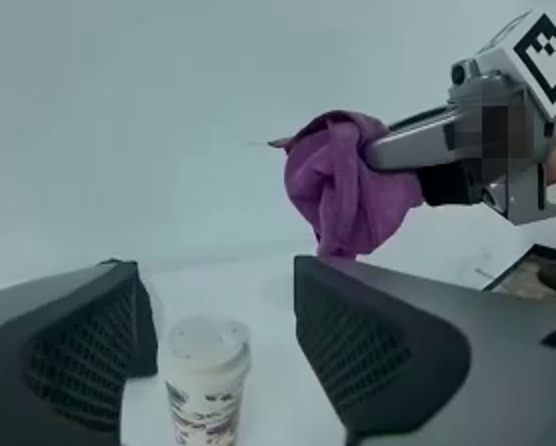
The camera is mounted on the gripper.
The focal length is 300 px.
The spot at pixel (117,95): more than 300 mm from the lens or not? yes
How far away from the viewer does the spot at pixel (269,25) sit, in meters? 0.70 m
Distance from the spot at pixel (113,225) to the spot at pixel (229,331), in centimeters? 50 cm
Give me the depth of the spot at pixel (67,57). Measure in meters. 0.49 m
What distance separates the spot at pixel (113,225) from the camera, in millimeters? 691 mm
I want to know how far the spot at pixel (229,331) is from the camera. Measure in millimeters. 349 mm
